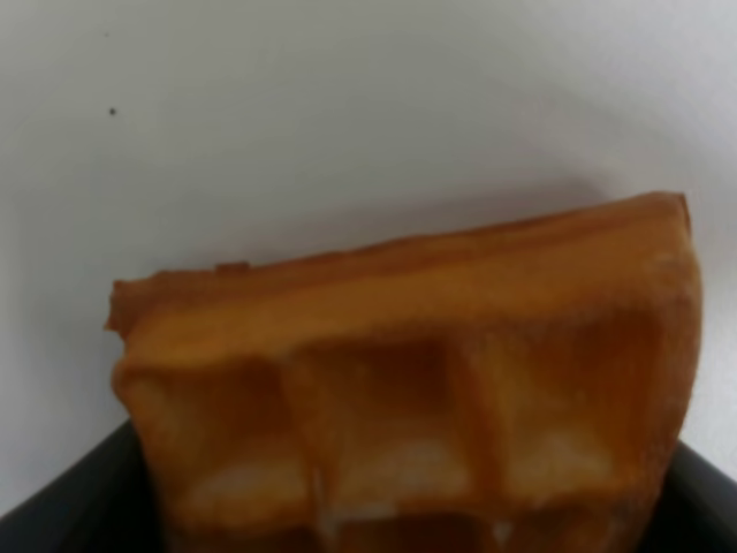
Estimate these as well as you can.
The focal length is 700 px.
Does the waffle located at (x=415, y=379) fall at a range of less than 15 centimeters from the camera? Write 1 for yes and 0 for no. 1
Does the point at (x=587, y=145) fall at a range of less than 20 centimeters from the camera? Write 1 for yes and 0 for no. 1
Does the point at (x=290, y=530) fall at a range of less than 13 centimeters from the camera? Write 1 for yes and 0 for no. 1
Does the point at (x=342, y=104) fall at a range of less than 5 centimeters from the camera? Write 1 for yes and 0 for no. 0
